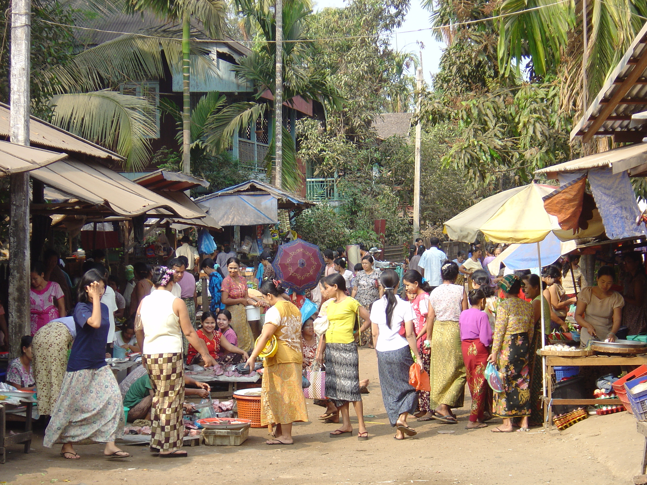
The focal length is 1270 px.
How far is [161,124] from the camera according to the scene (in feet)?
132

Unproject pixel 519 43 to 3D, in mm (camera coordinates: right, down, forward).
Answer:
(2407, -2450, 15609)

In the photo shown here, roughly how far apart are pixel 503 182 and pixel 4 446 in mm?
40779

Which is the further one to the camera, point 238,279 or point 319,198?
point 319,198

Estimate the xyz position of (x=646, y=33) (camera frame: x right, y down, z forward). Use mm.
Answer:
(2511, -1625, 9883)

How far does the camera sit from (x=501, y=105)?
24.4m

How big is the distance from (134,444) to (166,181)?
1065 centimetres

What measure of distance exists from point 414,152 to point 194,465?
44.2 metres

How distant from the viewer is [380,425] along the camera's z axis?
14867 mm

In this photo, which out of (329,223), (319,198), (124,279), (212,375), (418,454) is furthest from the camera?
(319,198)

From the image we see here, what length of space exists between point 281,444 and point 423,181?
4466 centimetres

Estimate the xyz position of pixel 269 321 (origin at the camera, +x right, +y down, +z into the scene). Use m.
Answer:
(-0.53, 0.77, 12.37)

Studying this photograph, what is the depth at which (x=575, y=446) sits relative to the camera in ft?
38.9

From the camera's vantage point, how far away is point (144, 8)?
104 ft

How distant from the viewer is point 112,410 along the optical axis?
446 inches

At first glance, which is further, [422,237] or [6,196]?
[422,237]

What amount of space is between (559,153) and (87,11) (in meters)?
12.8

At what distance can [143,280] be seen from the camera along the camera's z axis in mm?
18844

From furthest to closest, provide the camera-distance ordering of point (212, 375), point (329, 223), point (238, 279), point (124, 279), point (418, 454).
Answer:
point (329, 223), point (124, 279), point (238, 279), point (212, 375), point (418, 454)

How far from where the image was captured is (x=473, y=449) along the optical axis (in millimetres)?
12242

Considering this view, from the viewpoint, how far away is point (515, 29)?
15.4 metres

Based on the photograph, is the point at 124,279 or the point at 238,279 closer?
the point at 238,279

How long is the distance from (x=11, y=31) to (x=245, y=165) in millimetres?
27335
